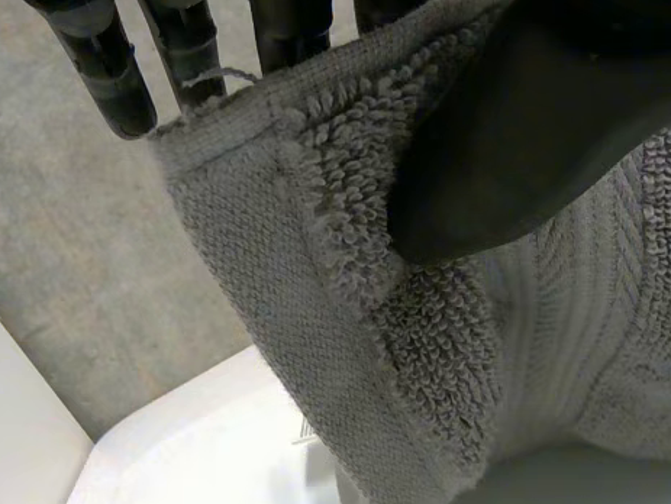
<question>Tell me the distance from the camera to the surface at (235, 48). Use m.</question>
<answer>Maybe 0.634 m.</answer>
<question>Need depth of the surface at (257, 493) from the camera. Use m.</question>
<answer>It's about 0.413 m away.</answer>
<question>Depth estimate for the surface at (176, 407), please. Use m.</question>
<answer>0.625 m, roughly.</answer>
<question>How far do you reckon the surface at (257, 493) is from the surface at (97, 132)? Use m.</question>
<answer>They're about 0.418 m apart.</answer>
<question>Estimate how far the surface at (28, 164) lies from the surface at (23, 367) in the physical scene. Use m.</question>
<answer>My estimate is 0.216 m.</answer>
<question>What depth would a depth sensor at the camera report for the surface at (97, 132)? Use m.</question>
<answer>0.625 m or so.</answer>
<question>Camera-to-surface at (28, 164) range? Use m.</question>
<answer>That's 0.619 m.</answer>
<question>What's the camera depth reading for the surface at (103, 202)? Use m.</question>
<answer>The surface at (103, 202) sits about 0.637 m away.</answer>
